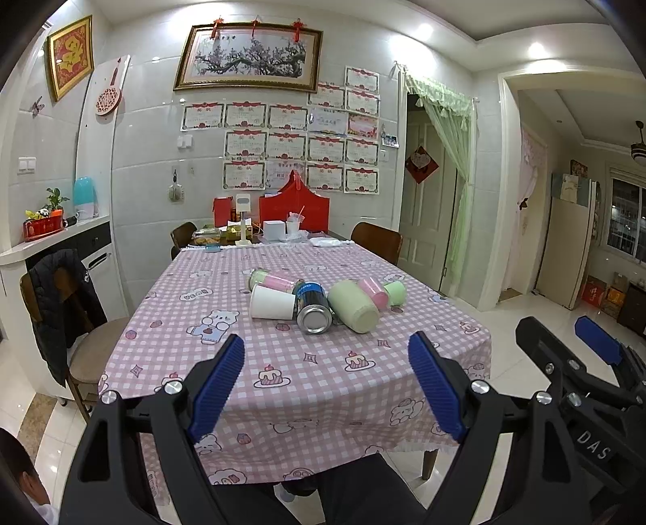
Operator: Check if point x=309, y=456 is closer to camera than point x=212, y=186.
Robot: Yes.
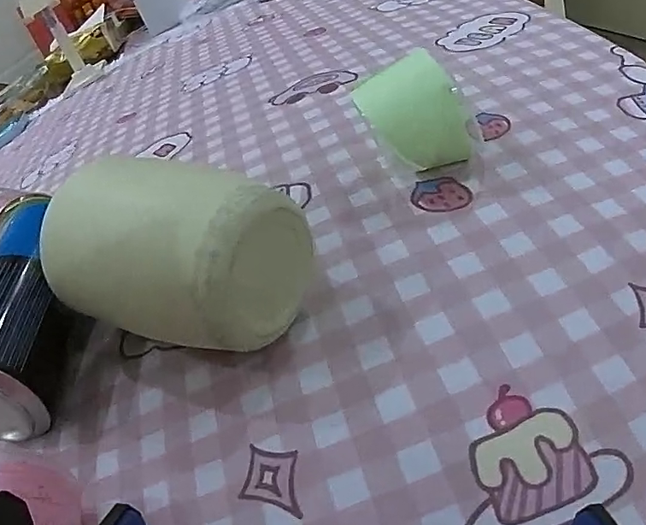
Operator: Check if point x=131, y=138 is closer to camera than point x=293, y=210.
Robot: No.
